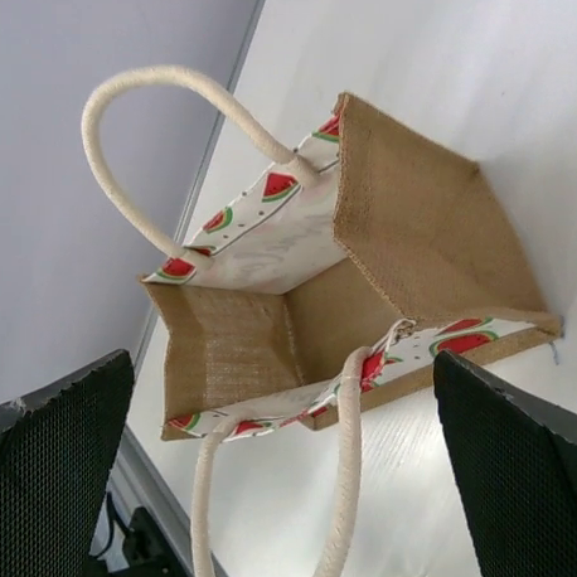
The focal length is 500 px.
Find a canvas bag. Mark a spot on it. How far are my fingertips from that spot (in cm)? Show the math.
Where the fingertips would meet: pixel (281, 357), depth ≈ 14.9 cm
Canvas bag: pixel (373, 238), depth ≈ 24.8 cm
Forward = object depth − fingertip depth = 24.8 − 14.9 = 9.9 cm
Right of the fingertips ≈ 4.4 cm
Down from the fingertips ≈ -4.6 cm
Straight-line distance = √(forward² + right² + down²) = √(9.9² + 4.4² + (-4.6)²) = 11.8 cm
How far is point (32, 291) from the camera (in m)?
0.649
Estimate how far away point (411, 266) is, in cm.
24.9
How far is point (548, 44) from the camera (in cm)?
33.2
